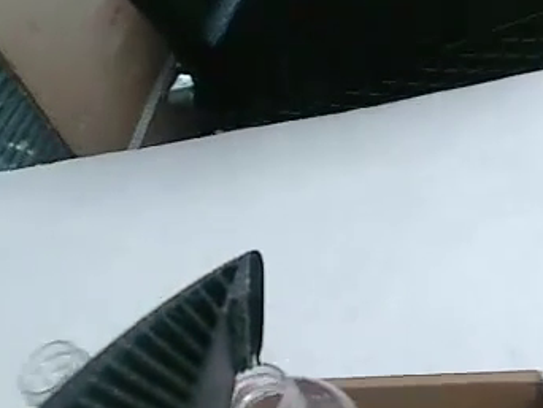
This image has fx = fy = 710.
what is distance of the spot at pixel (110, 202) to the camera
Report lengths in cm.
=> 49.3 centimetres
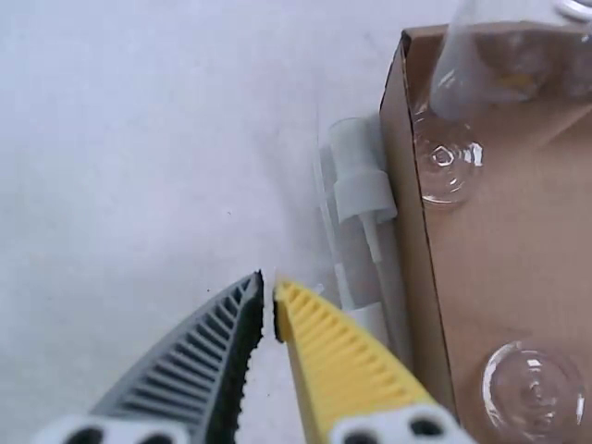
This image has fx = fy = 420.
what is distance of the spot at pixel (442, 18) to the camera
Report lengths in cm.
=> 20.2 centimetres
